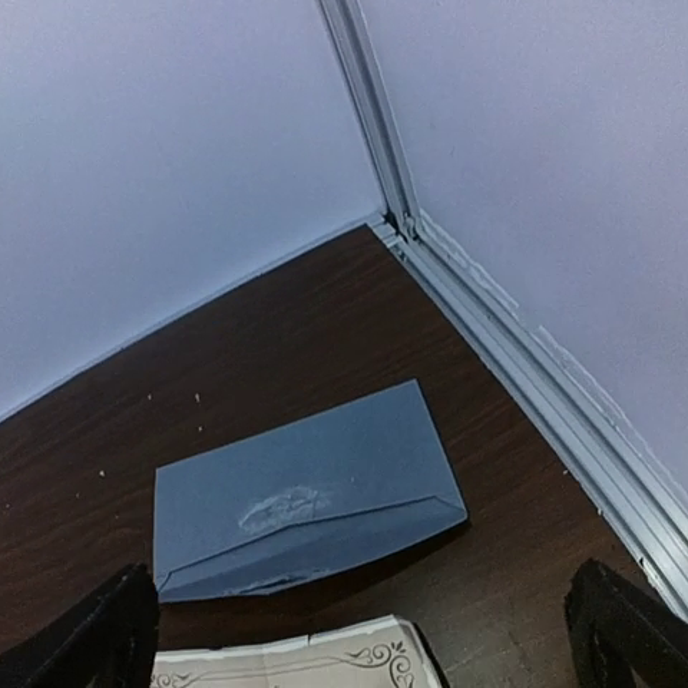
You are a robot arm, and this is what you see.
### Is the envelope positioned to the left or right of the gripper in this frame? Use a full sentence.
Aligning the TCP with the envelope requires a shift to the left.

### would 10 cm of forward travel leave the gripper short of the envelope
Yes.

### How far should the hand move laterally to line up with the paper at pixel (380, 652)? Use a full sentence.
Seen from the wrist camera, the paper at pixel (380, 652) is offset from the fingertips by 1.0 cm right.

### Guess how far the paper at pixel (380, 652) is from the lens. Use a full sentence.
The depth of the paper at pixel (380, 652) is 21.2 cm.

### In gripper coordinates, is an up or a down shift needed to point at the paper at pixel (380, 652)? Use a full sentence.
In the end effector's frame, the vertical direction toward the paper at pixel (380, 652) is down.

